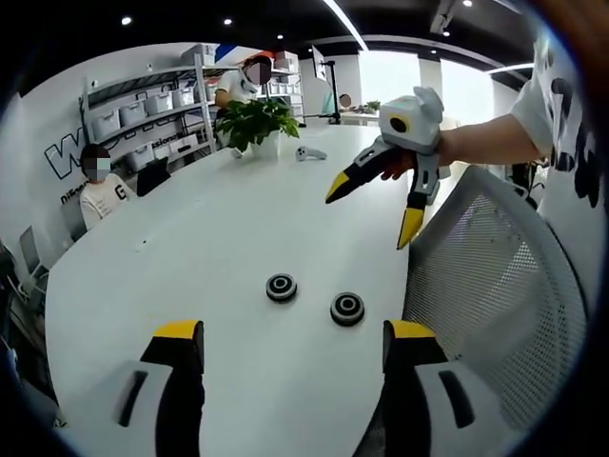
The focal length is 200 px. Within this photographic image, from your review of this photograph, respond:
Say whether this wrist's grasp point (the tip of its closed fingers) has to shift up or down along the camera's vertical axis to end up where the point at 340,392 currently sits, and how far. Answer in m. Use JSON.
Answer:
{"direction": "down", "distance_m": 0.114}

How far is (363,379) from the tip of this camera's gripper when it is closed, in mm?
135

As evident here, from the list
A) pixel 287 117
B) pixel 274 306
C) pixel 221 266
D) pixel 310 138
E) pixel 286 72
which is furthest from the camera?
pixel 286 72

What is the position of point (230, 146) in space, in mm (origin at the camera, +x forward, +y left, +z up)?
(804, 319, 384)

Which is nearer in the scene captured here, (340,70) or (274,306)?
(274,306)

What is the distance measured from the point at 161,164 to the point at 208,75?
2618 millimetres

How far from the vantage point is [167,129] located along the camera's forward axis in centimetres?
208.8

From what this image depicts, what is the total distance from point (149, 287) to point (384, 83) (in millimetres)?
5659

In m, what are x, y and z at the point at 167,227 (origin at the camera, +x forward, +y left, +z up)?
(0.470, 0.372, 0.014)

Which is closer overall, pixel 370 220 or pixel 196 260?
pixel 196 260

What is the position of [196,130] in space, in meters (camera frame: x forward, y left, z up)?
(2.372, 1.536, 1.470)

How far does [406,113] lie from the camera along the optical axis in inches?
6.88

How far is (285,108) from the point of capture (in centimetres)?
76.6

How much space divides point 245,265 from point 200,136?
2895mm

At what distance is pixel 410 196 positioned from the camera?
0.719ft

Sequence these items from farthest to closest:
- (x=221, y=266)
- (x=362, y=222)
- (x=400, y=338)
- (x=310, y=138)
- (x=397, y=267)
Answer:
(x=310, y=138) → (x=362, y=222) → (x=221, y=266) → (x=397, y=267) → (x=400, y=338)

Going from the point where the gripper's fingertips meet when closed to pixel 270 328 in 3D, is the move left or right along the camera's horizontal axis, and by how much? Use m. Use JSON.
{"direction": "left", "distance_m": 0.044}

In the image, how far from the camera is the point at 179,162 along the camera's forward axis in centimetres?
227.0

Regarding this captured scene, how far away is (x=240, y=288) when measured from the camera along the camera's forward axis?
295mm

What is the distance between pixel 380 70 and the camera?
11.757 feet

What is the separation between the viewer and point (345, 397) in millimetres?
157

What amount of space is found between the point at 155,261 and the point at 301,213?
35.4 centimetres

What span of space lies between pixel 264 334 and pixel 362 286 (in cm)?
15.4

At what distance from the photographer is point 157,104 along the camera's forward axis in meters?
1.36

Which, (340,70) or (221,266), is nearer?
(221,266)

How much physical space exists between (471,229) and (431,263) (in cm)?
8.7

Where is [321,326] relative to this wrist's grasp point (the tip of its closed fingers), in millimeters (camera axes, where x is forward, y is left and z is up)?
(119, -21, -61)
